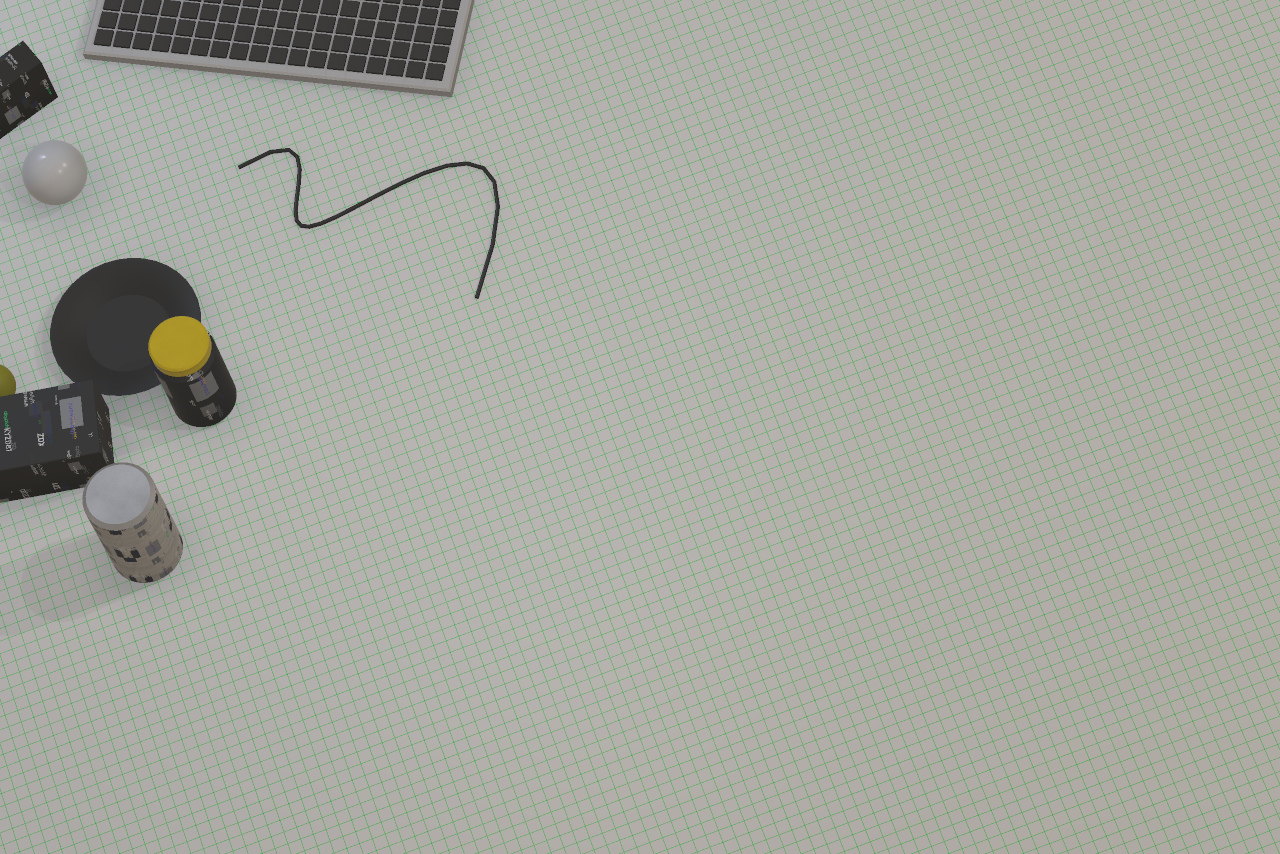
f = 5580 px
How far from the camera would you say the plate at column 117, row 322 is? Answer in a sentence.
It's roughly 5.12 m from the lens.
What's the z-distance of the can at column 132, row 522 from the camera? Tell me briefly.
4.90 m, roughly.
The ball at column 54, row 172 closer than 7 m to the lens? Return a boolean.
true
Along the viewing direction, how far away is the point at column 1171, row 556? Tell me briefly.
Close to 4.88 m.
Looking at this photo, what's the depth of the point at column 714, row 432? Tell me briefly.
Roughly 4.99 m from the viewpoint.
